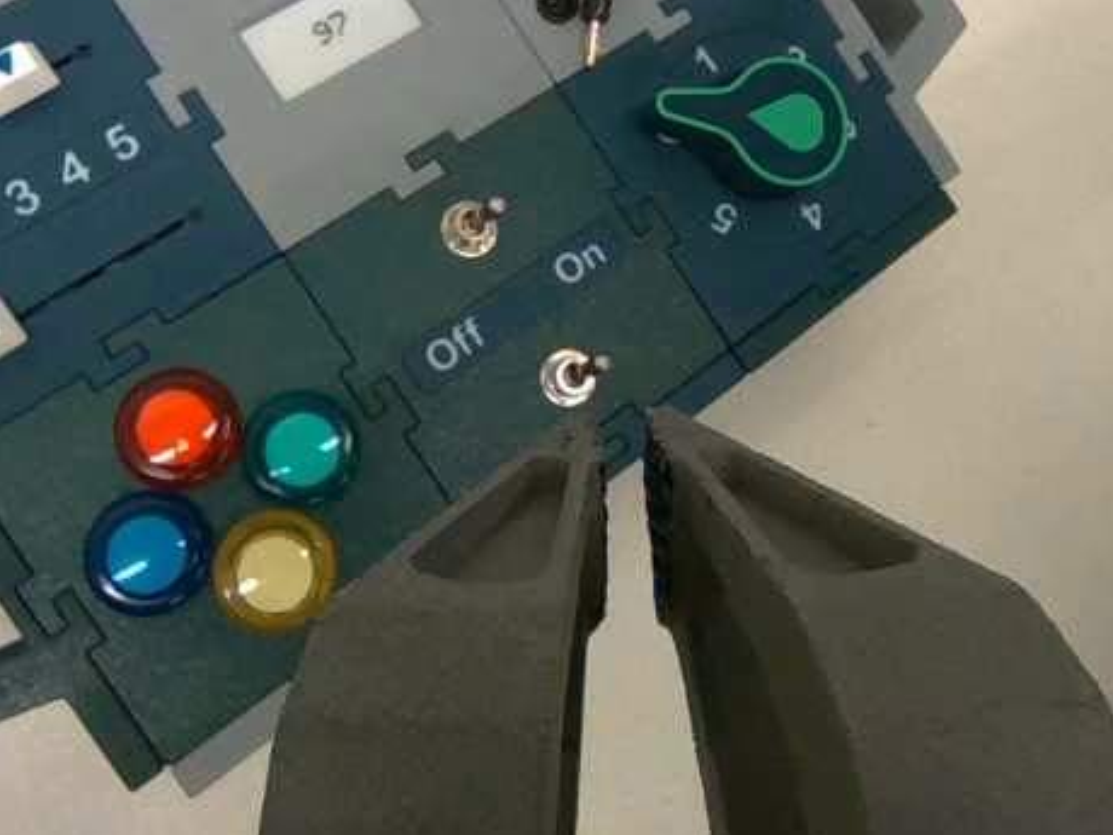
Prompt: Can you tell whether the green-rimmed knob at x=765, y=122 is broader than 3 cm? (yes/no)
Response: Yes

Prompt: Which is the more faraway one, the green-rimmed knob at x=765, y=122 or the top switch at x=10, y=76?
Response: The green-rimmed knob

